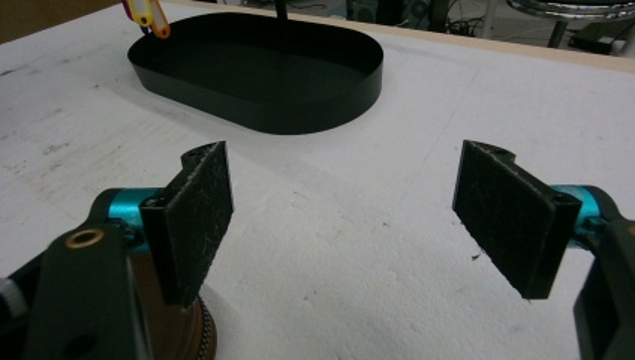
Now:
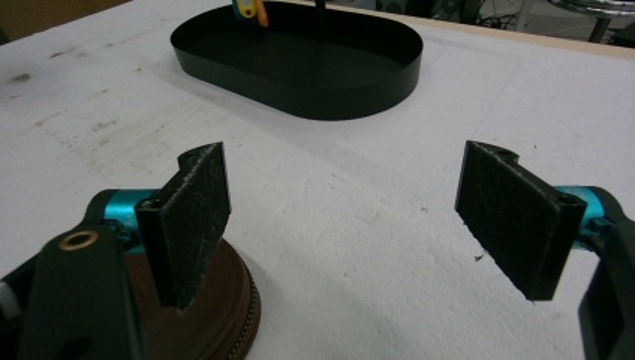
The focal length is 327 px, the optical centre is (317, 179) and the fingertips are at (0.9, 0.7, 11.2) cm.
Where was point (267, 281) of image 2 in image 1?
[224, 309]
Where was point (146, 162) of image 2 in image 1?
[100, 186]
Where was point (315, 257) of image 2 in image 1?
[275, 280]
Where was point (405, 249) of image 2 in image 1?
[366, 268]
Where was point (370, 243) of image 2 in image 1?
[331, 263]
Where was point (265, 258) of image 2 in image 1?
[223, 285]
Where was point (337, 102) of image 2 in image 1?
[298, 116]
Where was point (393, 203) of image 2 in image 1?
[354, 219]
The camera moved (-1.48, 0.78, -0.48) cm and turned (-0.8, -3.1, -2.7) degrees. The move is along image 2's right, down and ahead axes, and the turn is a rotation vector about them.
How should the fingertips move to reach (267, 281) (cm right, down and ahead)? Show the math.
Match in image 1: (224, 309)
Lens distortion: small
Corrected for the turn = (224, 309) rotated by (0.8, 3.1, 2.7) degrees = (238, 298)
Parallax in x = 238 − 267 = -29 px
Pixels from centre = 238 − 317 = -79 px
Depth = (focal length × move right − pixels from centre × move ahead) ÷ parallax = (327 × (-1.48) − (-79) × (-0.48)) ÷ (-29) = (-483.96 − 37.92) ÷ (-29) = -521.88 ÷ (-29) = 18.0 cm
Right of the camera = (x − centre x) × depth ÷ focal length = (267 − 317) × 18.0 ÷ 327 = -2.8 cm
Down from the camera = (y − centre y) × depth ÷ focal length = (281 − 179) × 18.0 ÷ 327 = 5.6 cm
Offset = (right, down, depth) − fingertips = (-2.8, 5.6, 18.0) − (0.9, 0.7, 11.2) = (-3.7, 4.9, 6.8) cm
If I closed now, would that point be between the fingertips? no
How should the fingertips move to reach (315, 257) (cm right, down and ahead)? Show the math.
Match in image 1: (275, 280)
Lens distortion: small
Corrected for the turn = (275, 280) rotated by (0.8, 3.1, 2.7) degrees = (288, 273)
Parallax in x = 288 − 315 = -27 px
Pixels from centre = 288 − 317 = -29 px
Depth = (focal length × move right − pixels from centre × move ahead) ÷ parallax = (327 × (-1.48) − (-29) × (-0.48)) ÷ (-27) = (-483.96 − 13.92) ÷ (-27) = -497.88 ÷ (-27) = 18.4 cm
Right of the camera = (x − centre x) × depth ÷ focal length = (315 − 317) × 18.4 ÷ 327 = -0.1 cm
Down from the camera = (y − centre y) × depth ÷ focal length = (257 − 179) × 18.4 ÷ 327 = 4.4 cm
Offset = (right, down, depth) − fingertips = (-0.1, 4.4, 18.4) − (0.9, 0.7, 11.2) = (-1.0, 3.7, 7.2) cm
If I closed now, would that point be between the fingertips? no
